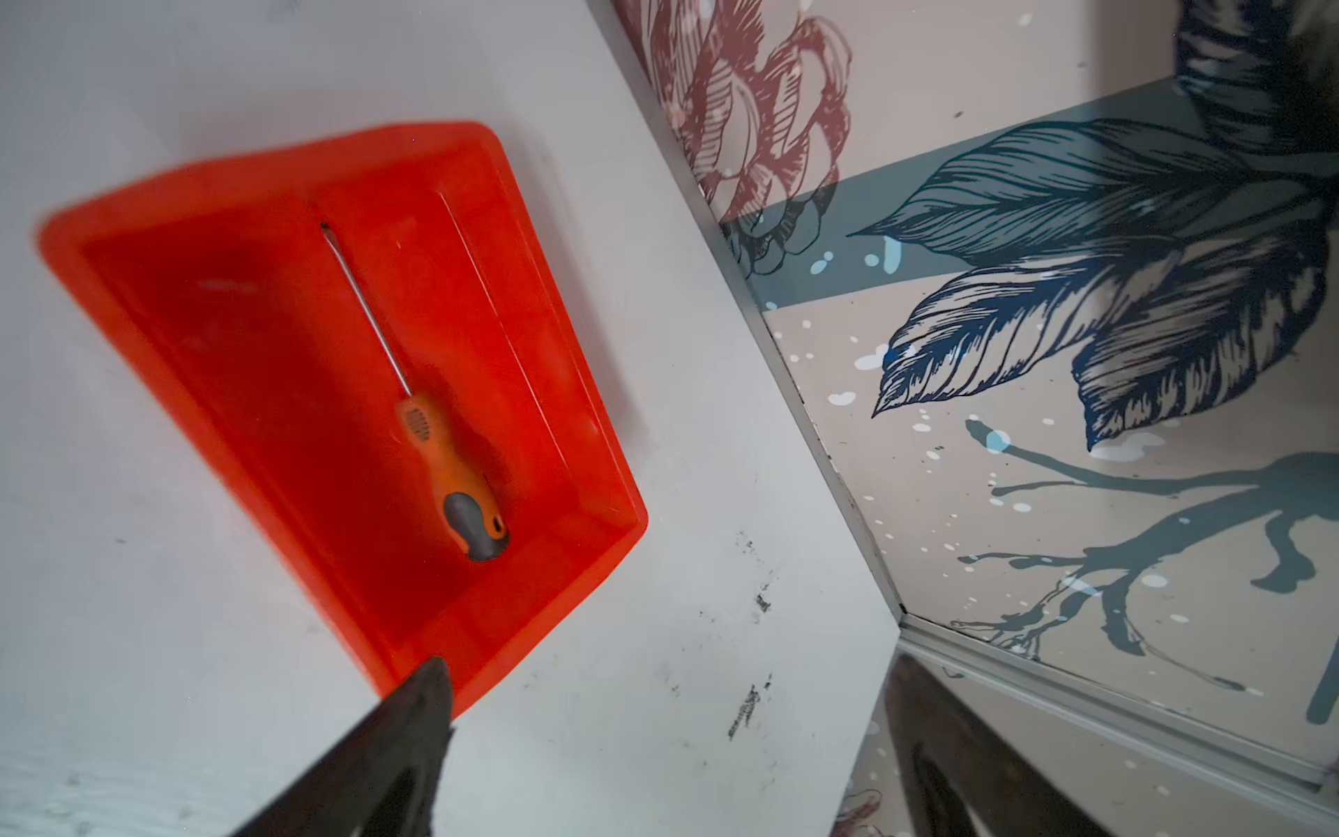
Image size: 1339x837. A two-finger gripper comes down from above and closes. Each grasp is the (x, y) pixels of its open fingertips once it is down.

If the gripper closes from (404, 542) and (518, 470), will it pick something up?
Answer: Yes

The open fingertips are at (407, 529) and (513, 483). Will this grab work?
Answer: Yes

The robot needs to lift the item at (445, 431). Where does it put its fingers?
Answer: [[405, 511], [501, 455]]

